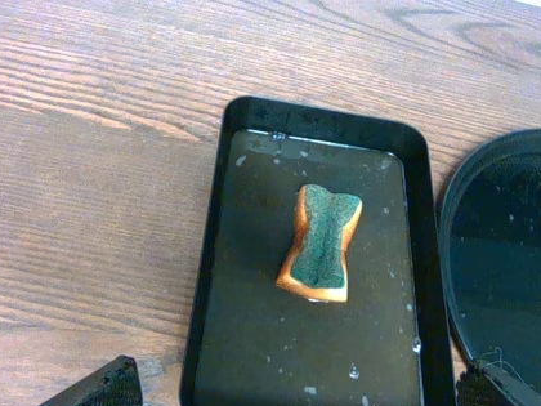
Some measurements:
| the sponge near column 313, row 276 forward distance from tips along the gripper's pointing direction | 0.200 meters |
| end effector to the small tray near column 304, row 367 axial | 0.165 meters |
| left/right shift for the sponge near column 313, row 276 | right 0.010 meters |
